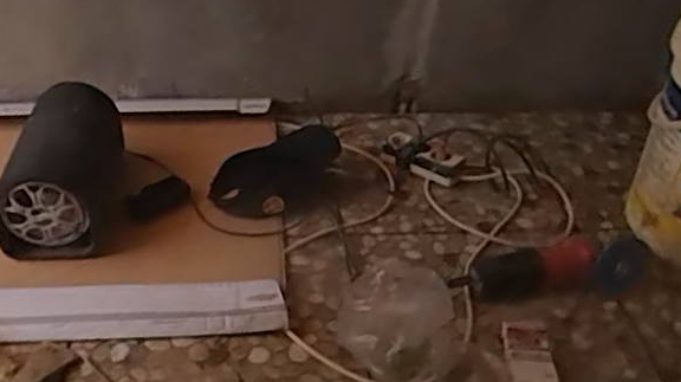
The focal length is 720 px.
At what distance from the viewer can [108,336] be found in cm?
97.8

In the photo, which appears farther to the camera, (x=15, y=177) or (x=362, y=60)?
(x=362, y=60)

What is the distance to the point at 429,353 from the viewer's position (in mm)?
969

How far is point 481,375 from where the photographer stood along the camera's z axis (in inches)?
36.86

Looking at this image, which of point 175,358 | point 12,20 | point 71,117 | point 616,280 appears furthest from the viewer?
point 12,20

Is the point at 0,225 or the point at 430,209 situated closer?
the point at 0,225

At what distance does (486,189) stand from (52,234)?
738 mm

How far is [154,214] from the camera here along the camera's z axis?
1.23 metres

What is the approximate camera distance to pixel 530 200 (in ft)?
4.18

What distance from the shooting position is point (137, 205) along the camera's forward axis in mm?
1236

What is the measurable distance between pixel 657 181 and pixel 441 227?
0.35 m

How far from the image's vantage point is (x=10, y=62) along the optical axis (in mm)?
1343

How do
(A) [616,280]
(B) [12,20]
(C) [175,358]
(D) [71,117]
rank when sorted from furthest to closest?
(B) [12,20] → (D) [71,117] → (A) [616,280] → (C) [175,358]

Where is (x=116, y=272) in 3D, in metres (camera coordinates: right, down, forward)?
(-0.367, 0.134, 1.167)

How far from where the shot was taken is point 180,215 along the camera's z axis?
1211 mm

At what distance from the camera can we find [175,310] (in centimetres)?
100.6

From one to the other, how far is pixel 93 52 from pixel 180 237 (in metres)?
0.43

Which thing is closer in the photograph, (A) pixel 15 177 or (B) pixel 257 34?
(A) pixel 15 177

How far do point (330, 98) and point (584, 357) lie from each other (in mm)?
689

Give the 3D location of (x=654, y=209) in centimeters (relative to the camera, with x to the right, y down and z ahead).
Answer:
(50.6, 3.1, 117.6)

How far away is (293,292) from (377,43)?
562mm

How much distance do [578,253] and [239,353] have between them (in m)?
0.53

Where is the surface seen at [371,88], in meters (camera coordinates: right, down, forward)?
(0.062, -0.205, 1.442)
